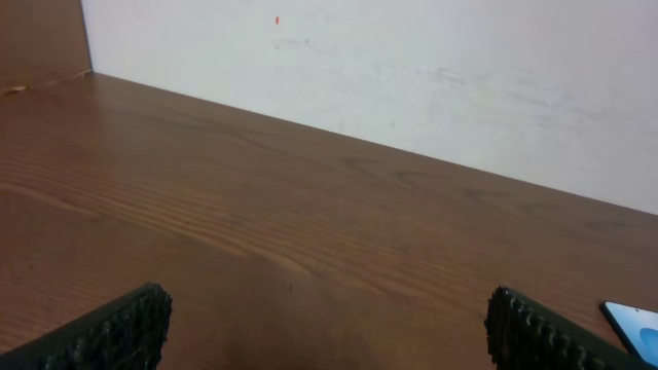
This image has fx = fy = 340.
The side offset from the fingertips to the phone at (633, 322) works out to 0.311m right.
